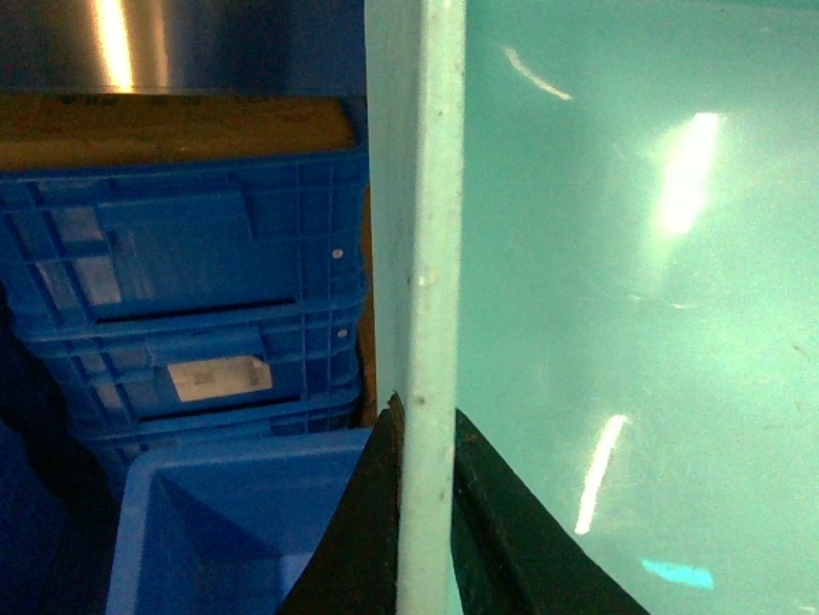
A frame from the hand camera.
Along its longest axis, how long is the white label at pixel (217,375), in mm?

92

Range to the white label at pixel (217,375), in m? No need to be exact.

0.56

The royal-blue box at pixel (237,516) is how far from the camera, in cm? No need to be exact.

45

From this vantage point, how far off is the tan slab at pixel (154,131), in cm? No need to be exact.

44

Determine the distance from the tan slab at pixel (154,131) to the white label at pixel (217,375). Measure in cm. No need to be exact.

24

